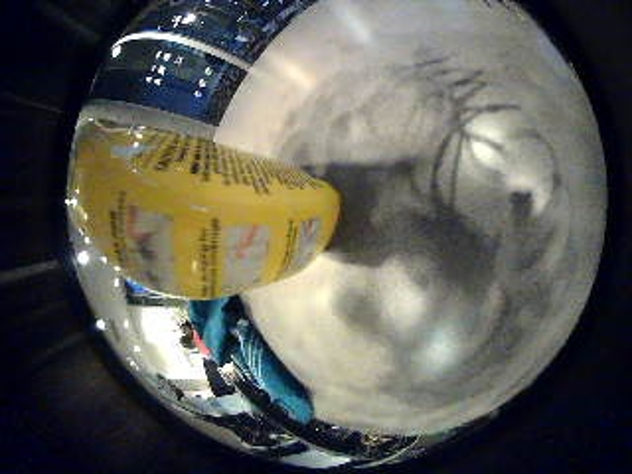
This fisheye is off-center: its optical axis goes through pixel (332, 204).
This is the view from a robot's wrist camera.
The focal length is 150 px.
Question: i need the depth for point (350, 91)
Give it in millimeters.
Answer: It's about 108 millimeters away.

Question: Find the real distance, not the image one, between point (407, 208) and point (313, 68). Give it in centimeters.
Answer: ~19.8 centimeters

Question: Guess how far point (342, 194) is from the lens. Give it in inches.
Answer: It's about 3.9 inches away.

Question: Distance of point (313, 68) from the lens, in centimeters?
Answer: 14.9 centimeters or so.

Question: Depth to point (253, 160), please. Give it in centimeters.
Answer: Maybe 6.1 centimeters.

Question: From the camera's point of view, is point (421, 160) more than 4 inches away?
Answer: nope

